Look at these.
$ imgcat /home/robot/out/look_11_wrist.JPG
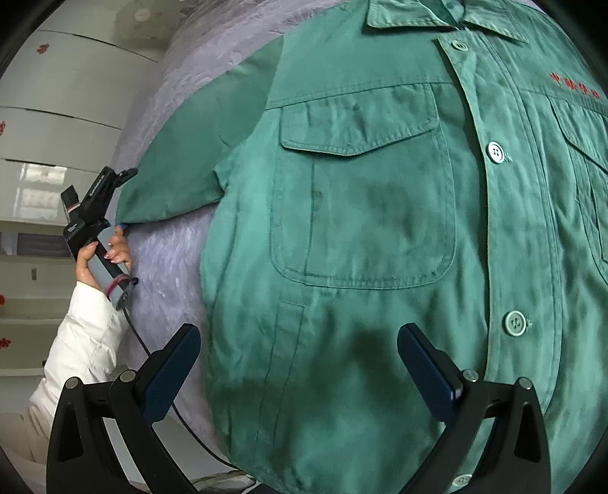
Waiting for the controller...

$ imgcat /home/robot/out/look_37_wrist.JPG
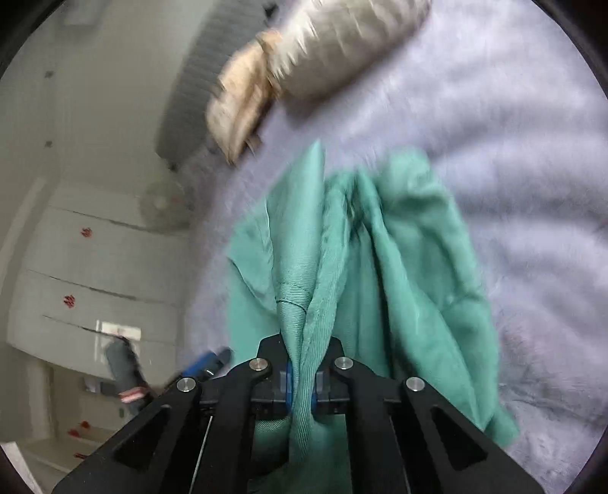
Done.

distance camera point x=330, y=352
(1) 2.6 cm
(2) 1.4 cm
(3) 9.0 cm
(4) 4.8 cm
3
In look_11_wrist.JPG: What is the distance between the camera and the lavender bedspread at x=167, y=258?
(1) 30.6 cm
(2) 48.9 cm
1
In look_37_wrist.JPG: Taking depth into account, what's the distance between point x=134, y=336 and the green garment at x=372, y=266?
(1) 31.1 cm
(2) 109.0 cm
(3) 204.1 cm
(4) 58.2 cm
3
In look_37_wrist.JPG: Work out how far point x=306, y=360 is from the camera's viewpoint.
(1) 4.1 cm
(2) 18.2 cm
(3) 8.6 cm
3
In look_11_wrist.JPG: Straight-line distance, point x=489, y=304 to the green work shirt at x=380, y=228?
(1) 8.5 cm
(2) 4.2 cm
1
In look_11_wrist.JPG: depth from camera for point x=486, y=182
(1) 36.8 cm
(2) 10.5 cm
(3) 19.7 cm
2
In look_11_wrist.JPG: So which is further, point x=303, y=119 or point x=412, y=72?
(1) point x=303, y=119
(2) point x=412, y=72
1
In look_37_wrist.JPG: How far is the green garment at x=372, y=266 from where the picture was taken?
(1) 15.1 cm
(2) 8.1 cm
1
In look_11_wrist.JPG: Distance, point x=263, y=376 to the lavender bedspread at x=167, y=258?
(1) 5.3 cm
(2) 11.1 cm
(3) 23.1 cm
3
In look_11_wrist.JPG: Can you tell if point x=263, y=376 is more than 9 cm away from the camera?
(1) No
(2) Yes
2
